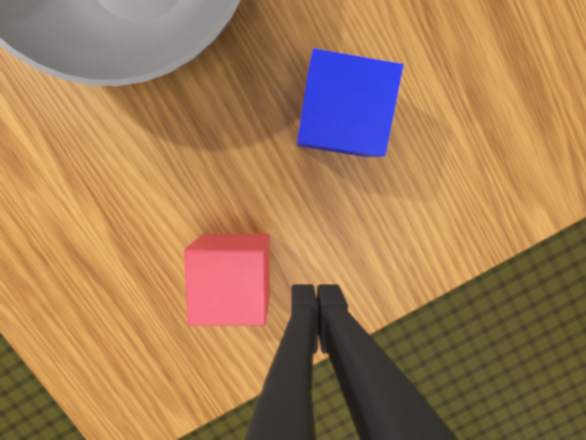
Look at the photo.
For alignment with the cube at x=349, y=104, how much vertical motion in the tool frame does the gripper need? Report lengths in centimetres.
Up 9.0 centimetres.
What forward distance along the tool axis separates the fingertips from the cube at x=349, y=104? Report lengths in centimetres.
5.5 centimetres.
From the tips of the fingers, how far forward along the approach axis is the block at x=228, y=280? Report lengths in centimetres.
6.1 centimetres.
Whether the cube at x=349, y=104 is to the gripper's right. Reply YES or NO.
YES.
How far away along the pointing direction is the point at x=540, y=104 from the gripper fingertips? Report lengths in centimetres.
10.3 centimetres.
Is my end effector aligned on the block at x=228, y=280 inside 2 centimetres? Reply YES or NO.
NO.
